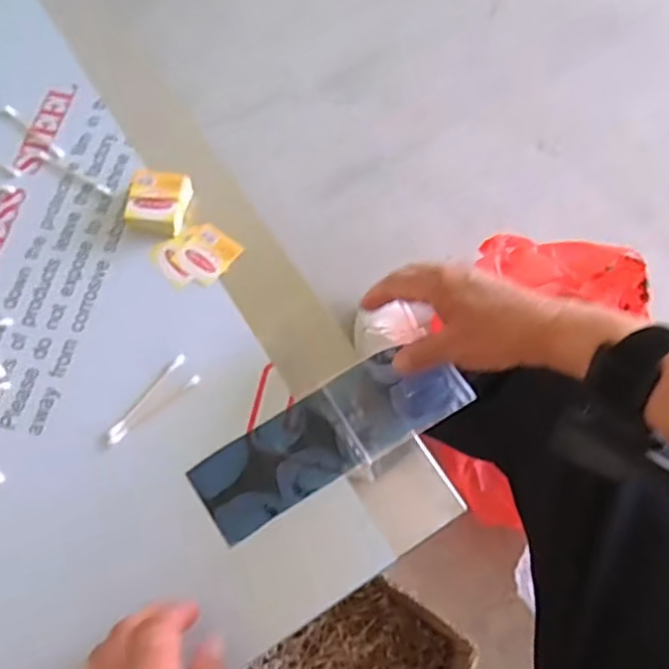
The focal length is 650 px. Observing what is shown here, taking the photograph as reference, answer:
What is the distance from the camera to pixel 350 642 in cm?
75.3

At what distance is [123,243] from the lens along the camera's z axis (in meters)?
0.505

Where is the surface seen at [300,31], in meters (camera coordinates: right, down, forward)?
(-0.063, -0.561, 1.196)

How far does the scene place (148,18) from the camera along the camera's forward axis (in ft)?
3.725

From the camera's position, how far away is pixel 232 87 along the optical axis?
111.6 centimetres

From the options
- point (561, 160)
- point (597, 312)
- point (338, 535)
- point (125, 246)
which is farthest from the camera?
point (561, 160)

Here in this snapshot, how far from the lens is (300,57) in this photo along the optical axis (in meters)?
1.172

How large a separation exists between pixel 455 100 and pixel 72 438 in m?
0.940

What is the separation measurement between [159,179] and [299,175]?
60.8 cm

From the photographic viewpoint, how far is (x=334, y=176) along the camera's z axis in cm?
110.5

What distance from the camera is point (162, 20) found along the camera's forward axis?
114.3 centimetres

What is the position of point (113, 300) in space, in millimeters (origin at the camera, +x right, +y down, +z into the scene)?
(-167, -26, 488)

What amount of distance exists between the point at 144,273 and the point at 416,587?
581 millimetres

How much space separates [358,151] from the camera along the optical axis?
1129 mm

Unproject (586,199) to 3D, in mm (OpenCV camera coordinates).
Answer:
(440, -237, 1132)

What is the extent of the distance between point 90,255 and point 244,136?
2.109 feet

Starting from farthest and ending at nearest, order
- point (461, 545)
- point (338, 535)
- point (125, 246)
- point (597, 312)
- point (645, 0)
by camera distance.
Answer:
point (645, 0)
point (461, 545)
point (125, 246)
point (338, 535)
point (597, 312)

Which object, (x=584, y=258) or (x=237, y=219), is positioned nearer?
(x=237, y=219)

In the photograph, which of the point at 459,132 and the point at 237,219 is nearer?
the point at 237,219

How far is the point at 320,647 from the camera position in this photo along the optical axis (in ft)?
2.459

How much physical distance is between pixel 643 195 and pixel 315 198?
585 millimetres

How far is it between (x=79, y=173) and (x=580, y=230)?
84.3 cm
